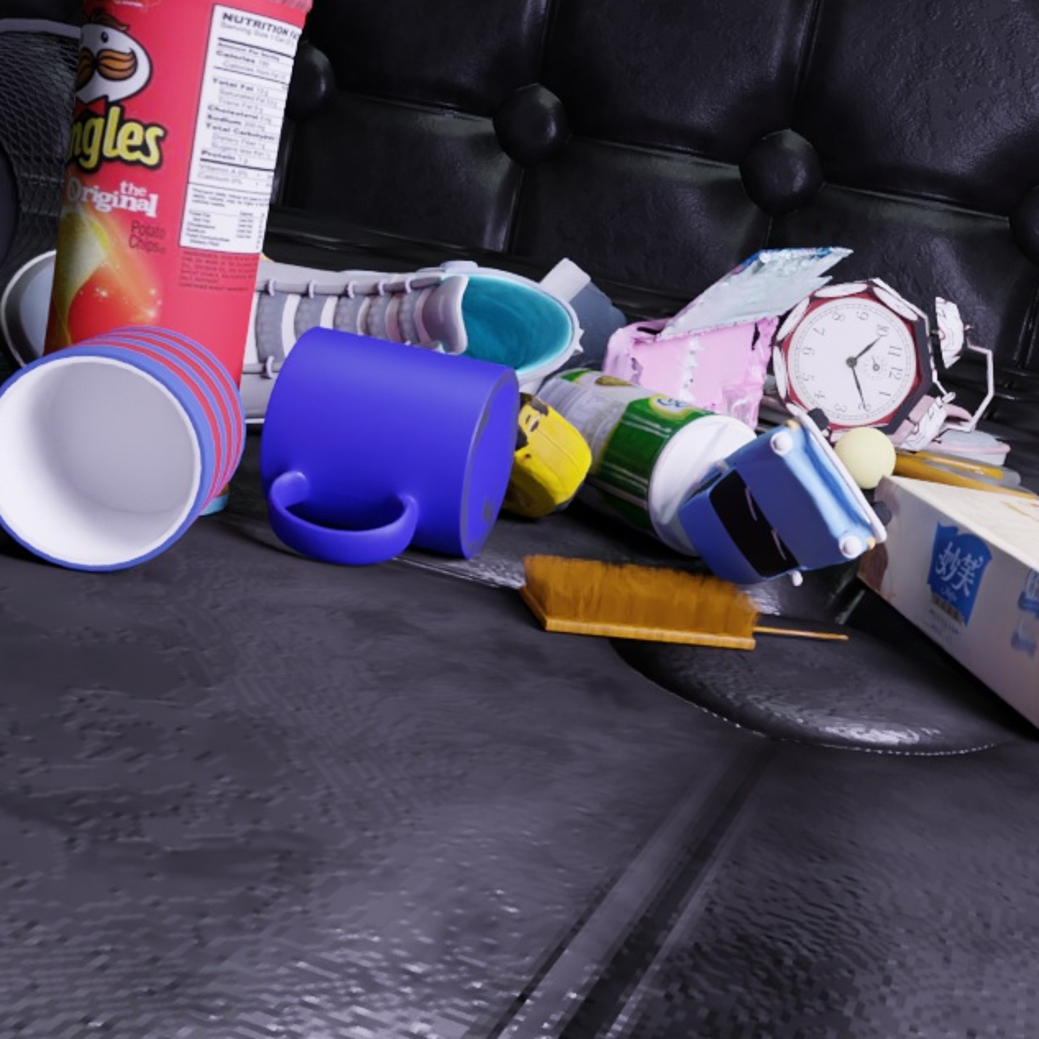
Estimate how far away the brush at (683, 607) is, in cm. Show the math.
Edge pixels: (523, 601), (846, 634)
Actual size across the view ~ 12.4 cm
Size in pixels = sqrt((846 - 523)**2 + (634 - 601)**2) = 325 px
Focal length ~ 1510 px
Depth = focal length * actual size / size in pixels = 1510 * 12.4 / 325 = 57.6 cm
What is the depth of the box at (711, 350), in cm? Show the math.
Edge pixels: (849, 249), (749, 431)
Actual size across the view ~ 12.3 cm
Size in pixels = sqrt((849 - 749)**2 + (431 - 249)**2) = 208 px
Depth = focal length * actual size / size in pixels = 1510 * 12.3 / 208 = 89.3 cm
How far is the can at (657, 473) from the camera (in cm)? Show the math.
Edge pixels: (534, 395), (703, 481)
Actual size across the view ~ 9.2 cm
Size in pixels = sqrt((703 - 534)**2 + (481 - 395)**2) = 190 px
Depth = focal length * actual size / size in pixels = 1510 * 9.2 / 190 = 73.1 cm
